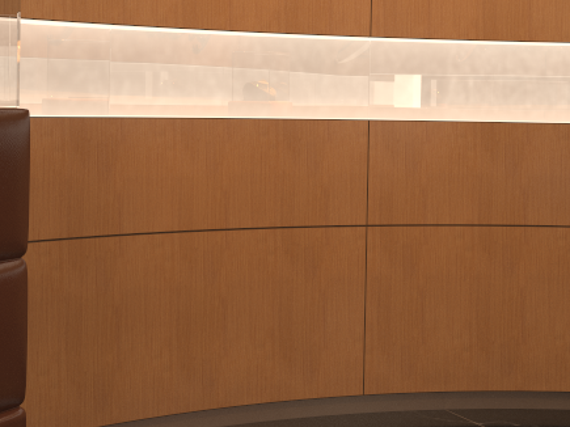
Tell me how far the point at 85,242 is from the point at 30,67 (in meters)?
0.79

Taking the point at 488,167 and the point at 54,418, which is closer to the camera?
the point at 54,418

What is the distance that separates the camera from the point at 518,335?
229 inches

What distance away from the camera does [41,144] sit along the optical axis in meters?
4.90

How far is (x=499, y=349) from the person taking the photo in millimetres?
5816

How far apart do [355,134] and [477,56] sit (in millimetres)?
727

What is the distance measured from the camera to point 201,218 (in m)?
5.37

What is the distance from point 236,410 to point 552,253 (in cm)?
173

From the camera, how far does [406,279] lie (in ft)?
18.8

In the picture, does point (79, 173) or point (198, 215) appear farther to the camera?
point (198, 215)

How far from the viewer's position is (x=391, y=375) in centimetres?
577

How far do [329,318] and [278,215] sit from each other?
574 mm

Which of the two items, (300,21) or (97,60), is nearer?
(97,60)

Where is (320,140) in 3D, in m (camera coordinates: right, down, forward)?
(0.17, -0.35, 5.56)

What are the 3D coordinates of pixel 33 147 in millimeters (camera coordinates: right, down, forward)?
(-1035, -277, 4880)

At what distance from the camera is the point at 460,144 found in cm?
570

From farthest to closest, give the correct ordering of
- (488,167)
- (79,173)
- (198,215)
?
(488,167)
(198,215)
(79,173)

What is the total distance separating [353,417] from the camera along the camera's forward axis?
18.9ft

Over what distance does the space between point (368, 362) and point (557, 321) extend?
3.18 feet

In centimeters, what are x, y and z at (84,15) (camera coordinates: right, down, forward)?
(-85, -85, 497)

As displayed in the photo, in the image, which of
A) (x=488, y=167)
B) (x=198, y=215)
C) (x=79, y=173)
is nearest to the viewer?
(x=79, y=173)

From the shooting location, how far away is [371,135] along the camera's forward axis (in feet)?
18.5

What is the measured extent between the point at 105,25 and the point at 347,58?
1200mm
